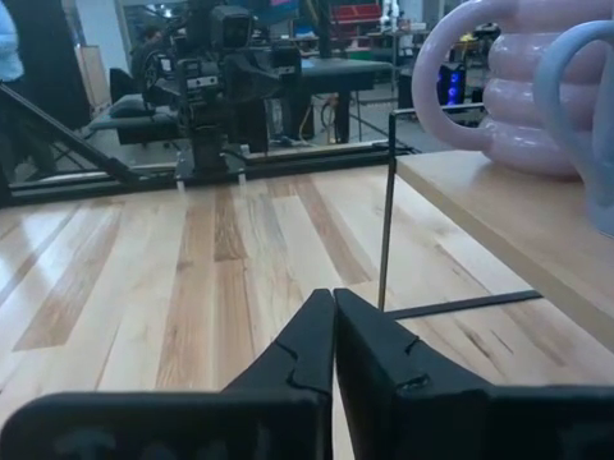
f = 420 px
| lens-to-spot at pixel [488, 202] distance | 22.6 cm. |
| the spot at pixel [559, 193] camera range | 22.9 cm. |
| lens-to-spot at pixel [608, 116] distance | 17.3 cm. |
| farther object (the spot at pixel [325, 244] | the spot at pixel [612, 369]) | The spot at pixel [325, 244]. |
